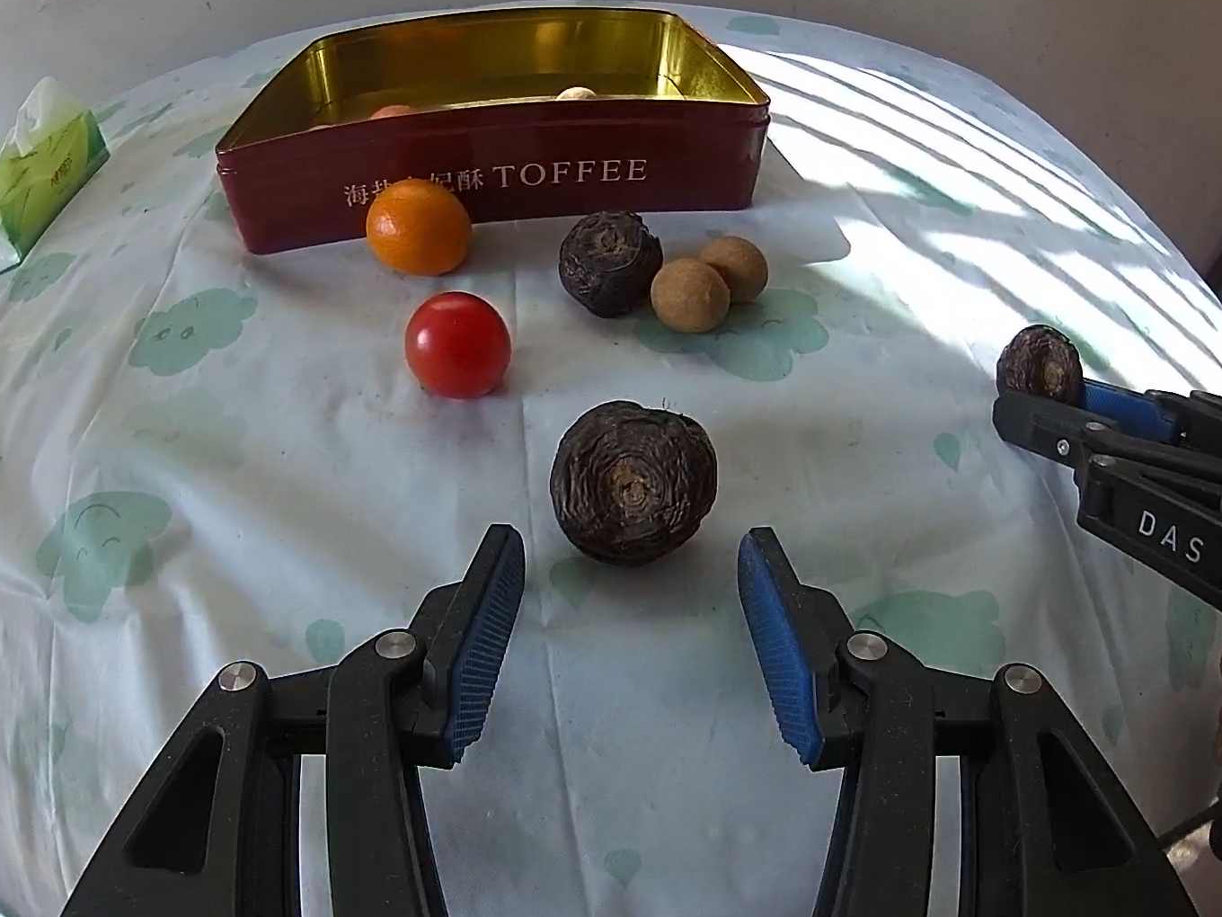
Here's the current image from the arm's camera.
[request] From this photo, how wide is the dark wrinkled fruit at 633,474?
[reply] Maybe 0.037 m.
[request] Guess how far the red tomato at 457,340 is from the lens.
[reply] Approximately 0.141 m.
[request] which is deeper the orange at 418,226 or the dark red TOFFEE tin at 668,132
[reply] The dark red TOFFEE tin, by depth.
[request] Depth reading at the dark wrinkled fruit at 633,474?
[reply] 0.121 m from the camera.
